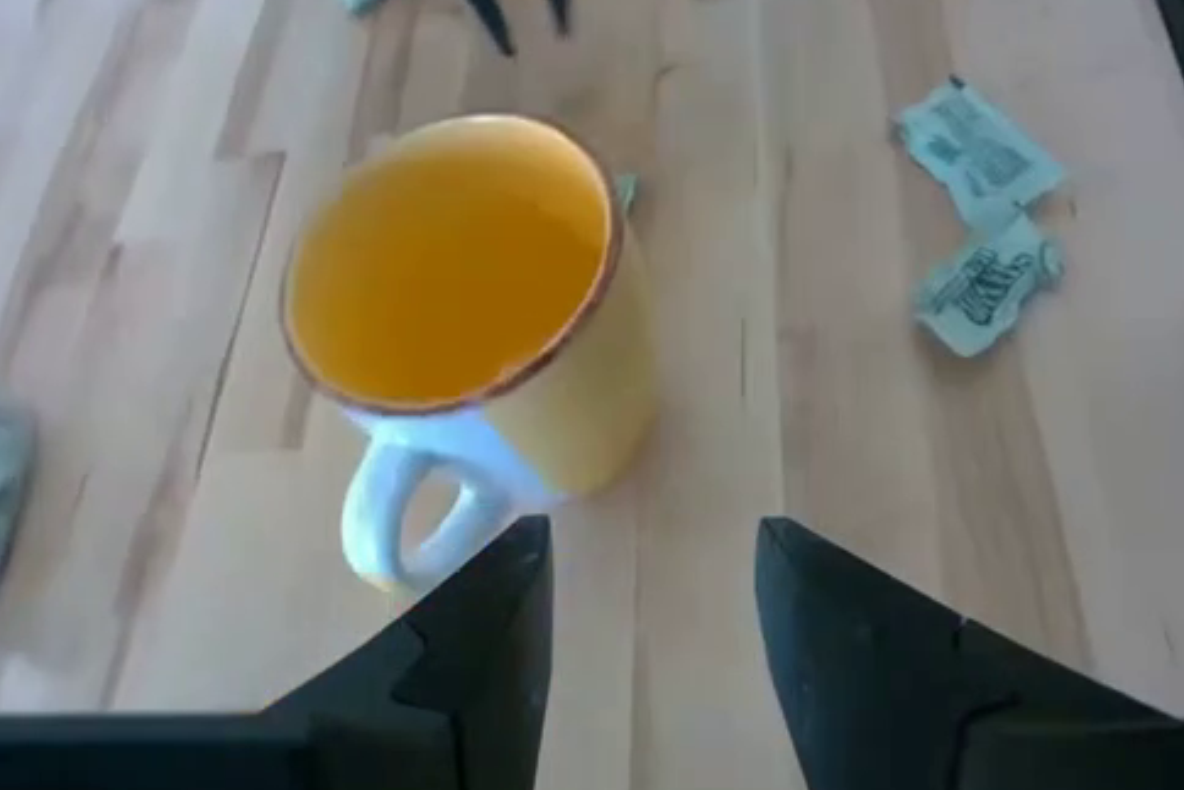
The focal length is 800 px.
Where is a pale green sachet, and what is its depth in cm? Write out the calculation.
Location: (972, 297)
Edge pixels: (959, 253), (1019, 314)
Size in pixels = √((1019 − 959)² + (314 − 253)²) = 86 px
Actual size ≈ 2.9 cm
Distance from the camera = focal length × actual size ÷ size in pixels = 800 × 2.9 ÷ 86 = 27.0 cm
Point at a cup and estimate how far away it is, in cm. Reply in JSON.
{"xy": [466, 304], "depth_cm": 23.2}
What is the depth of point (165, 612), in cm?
28.6
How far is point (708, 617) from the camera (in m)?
0.237
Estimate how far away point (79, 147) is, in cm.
41.8
